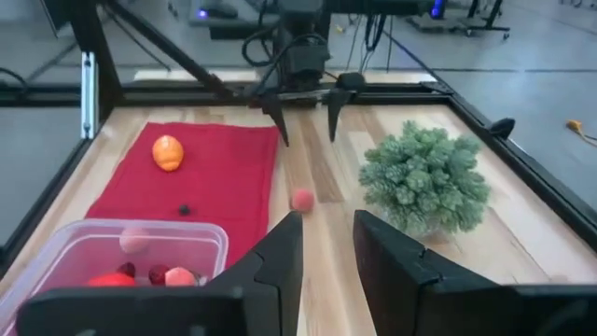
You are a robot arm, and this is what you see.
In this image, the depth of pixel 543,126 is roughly 234.9 cm.
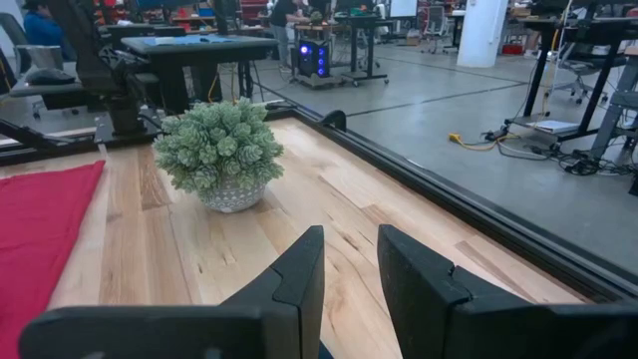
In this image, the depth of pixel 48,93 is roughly 86.8 cm.
